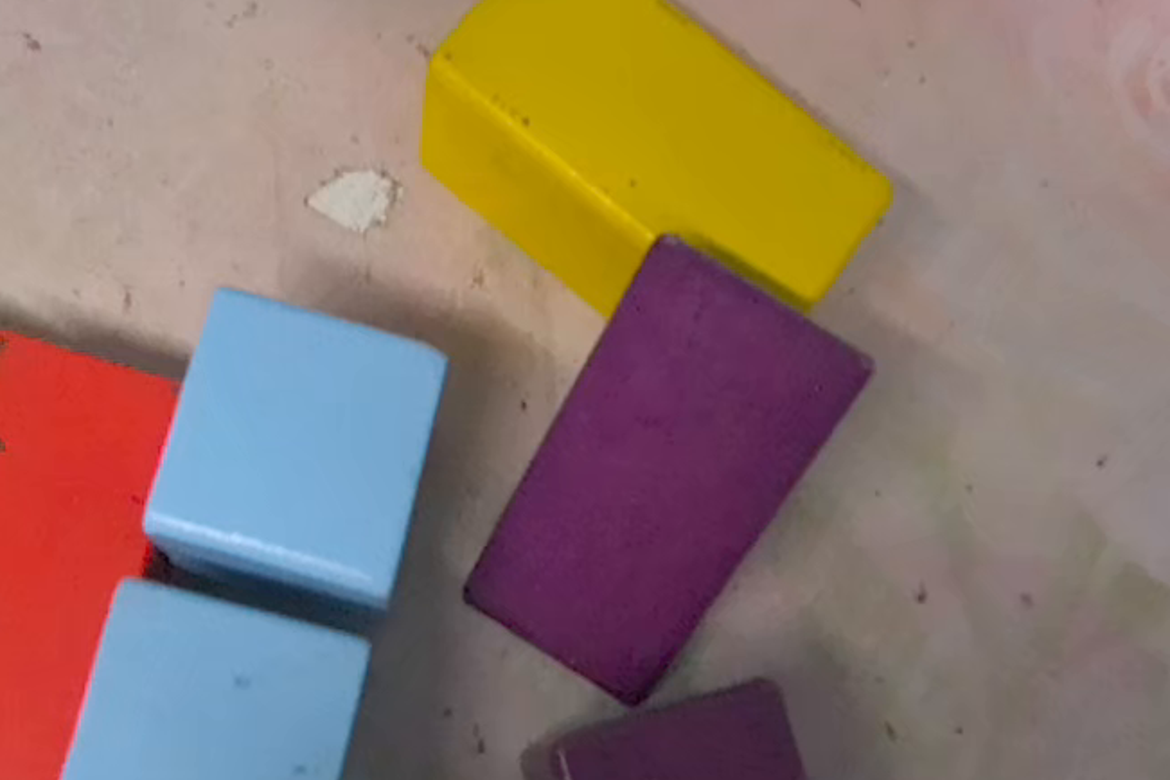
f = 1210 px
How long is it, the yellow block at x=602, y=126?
approx. 5.7 cm
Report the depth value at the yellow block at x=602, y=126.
approx. 15.8 cm
